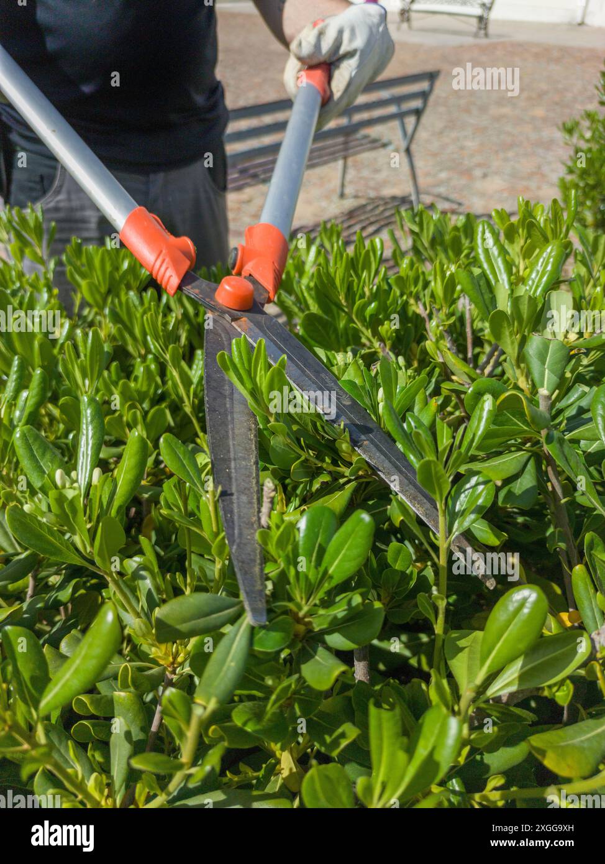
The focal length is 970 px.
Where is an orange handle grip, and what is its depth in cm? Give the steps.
Location: (158, 249)
Endpoints: (128, 214), (182, 277)
Apparent size = √((182 − 128)² + (277 − 214)²) = 83 px
Physical size ≈ 7.6 cm
Depth = focal length × physical size ÷ apparent size = 970 × 7.6 ÷ 83 = 88.8 cm
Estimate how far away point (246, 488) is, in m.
0.67
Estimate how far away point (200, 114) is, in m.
1.31
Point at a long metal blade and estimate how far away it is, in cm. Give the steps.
Location: (235, 468)
Endpoints: (214, 316), (258, 624)
Apparent size = √((258 − 214)² + (624 − 316)²) = 311 px
Physical size ≈ 22.0 cm
Depth = focal length × physical size ÷ apparent size = 970 × 22.0 ÷ 311 = 68.6 cm
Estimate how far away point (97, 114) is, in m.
1.22
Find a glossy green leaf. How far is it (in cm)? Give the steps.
Location: (84, 661)
Endpoints: (43, 715), (117, 611)
Apparent size = √((117 − 43)² + (715 − 611)²) = 128 px
Physical size ≈ 7.4 cm
Depth = focal length × physical size ÷ apparent size = 970 × 7.4 ÷ 128 = 56.1 cm
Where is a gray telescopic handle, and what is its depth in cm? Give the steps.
Location: (292, 161)
Endpoints: (276, 226), (312, 84)
Apparent size = √((312 − 276)² + (226 − 84)²) = 146 px
Physical size ≈ 14.9 cm
Depth = focal length × physical size ÷ apparent size = 970 × 14.9 ÷ 146 = 99.0 cm
